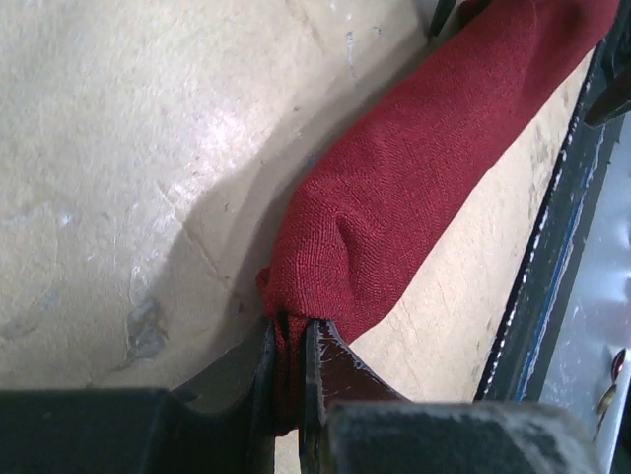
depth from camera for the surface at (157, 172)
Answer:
126 mm
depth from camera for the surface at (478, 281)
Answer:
287 mm
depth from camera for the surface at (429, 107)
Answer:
162 mm
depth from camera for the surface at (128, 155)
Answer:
120 mm
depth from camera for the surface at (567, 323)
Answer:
420 mm
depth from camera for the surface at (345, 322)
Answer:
143 mm
